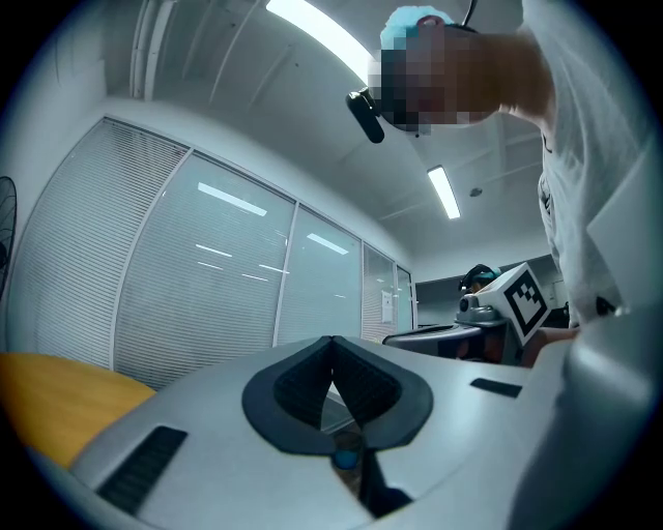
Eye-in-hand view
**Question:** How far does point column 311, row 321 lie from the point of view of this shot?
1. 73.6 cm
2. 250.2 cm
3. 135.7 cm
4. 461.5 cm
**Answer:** 3.

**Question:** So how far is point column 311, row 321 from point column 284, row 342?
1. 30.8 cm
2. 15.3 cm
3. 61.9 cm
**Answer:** 1.

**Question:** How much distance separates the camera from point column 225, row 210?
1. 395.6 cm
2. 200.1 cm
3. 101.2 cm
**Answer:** 3.

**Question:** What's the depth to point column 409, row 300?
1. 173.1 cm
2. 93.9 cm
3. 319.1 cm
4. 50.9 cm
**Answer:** 3.

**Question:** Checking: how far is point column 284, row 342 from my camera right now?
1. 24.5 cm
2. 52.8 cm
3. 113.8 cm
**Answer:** 3.

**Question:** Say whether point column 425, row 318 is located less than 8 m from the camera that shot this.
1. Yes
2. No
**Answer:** 1.

